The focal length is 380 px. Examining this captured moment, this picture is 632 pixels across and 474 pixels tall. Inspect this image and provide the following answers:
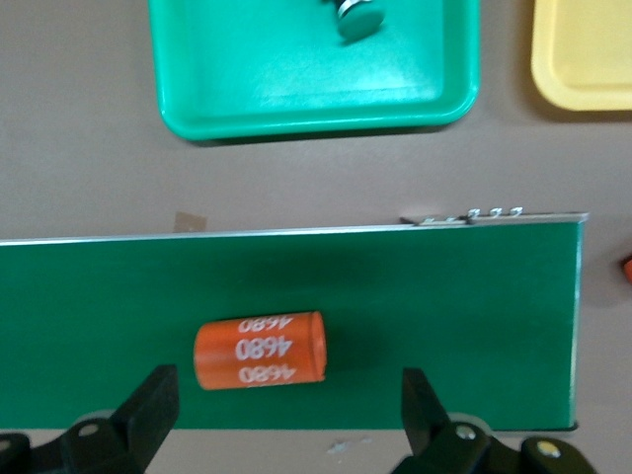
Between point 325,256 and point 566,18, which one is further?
point 566,18

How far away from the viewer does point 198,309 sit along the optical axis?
0.277 metres

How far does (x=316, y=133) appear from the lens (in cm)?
32.3

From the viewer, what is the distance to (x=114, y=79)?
1.082 feet

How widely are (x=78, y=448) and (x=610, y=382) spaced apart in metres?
0.402

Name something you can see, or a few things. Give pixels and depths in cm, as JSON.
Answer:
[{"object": "orange cylinder", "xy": [260, 351], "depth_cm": 23.0}, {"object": "conveyor belt", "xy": [445, 295], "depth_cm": 26.3}]

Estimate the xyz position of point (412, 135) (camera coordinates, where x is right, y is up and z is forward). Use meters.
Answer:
(0.078, 0.086, 0.318)

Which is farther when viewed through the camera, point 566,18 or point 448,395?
point 566,18

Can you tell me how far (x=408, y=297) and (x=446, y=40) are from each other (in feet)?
0.673

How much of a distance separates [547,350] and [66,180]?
41.9 centimetres

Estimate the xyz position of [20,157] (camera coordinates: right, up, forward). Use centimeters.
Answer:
(-27.3, 7.4, 34.6)

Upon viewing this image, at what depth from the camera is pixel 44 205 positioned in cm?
35.0

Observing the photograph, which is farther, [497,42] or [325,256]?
[497,42]

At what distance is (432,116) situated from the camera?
29.1 centimetres

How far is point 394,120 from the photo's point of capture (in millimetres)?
294

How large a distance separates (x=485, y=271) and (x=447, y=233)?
37 mm

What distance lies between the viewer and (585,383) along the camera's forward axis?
0.334m

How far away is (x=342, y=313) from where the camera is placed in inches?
10.63
